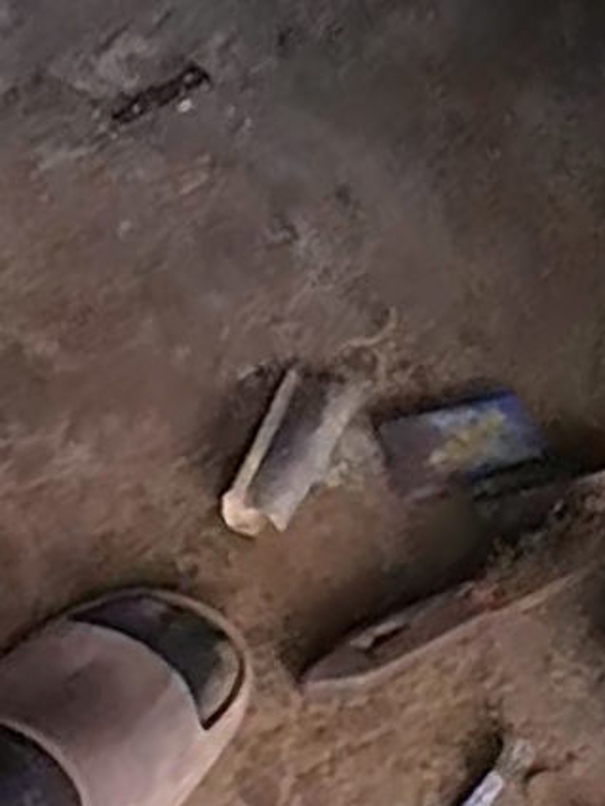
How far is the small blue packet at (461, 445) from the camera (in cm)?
82.0
